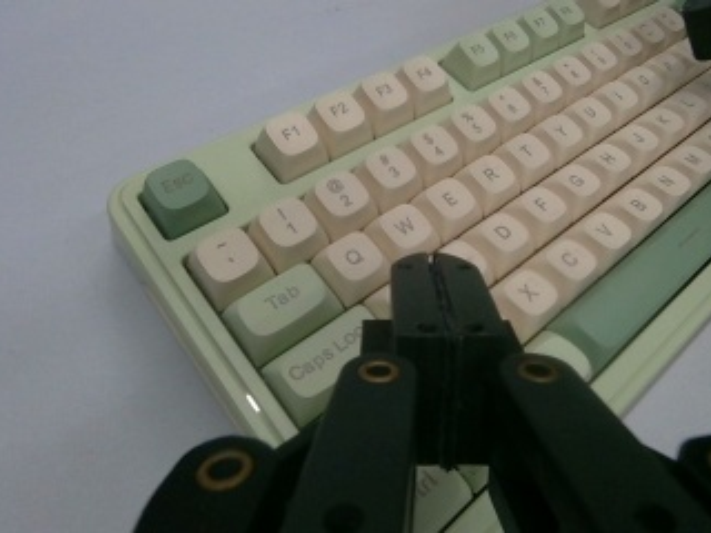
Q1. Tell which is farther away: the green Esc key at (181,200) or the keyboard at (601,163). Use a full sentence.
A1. Comparing the green Esc key at (181,200) with the keyboard at (601,163), the object at greater depth is the keyboard.

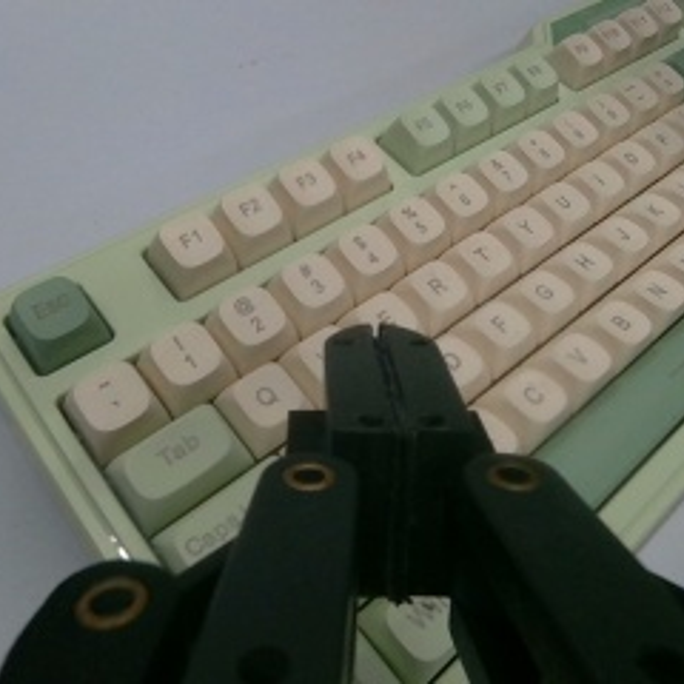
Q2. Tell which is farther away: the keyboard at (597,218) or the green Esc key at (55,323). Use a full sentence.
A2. Comparing the keyboard at (597,218) with the green Esc key at (55,323), the object at greater depth is the keyboard.

